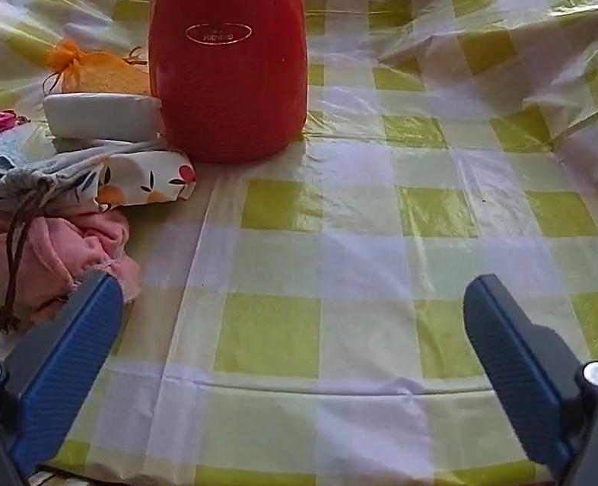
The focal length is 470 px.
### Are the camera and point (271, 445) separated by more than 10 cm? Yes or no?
yes

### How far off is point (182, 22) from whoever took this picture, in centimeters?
29.6 cm

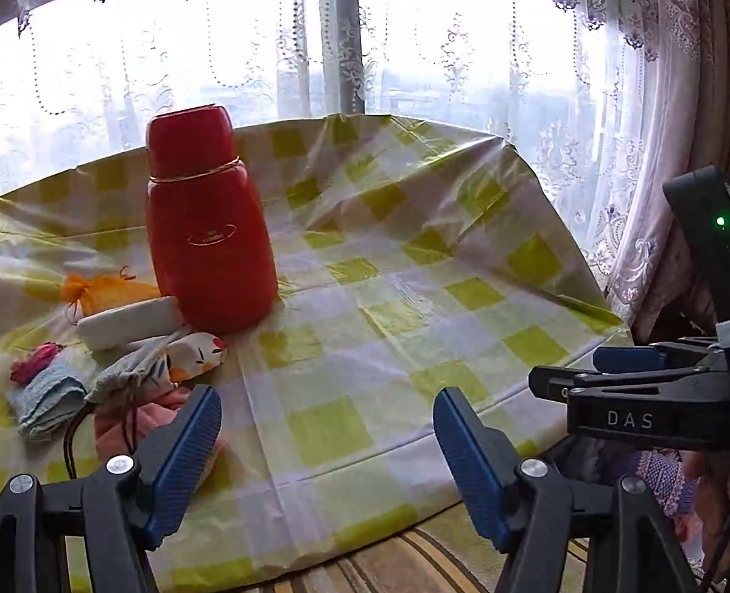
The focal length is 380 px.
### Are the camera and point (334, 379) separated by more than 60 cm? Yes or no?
no

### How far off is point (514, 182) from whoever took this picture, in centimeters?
44.9 cm

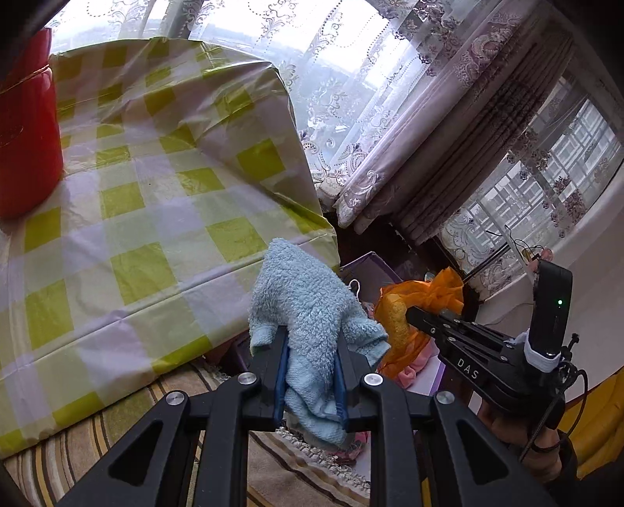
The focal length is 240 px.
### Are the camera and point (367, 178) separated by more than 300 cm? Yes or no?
no

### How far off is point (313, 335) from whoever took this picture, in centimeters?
9.7 cm

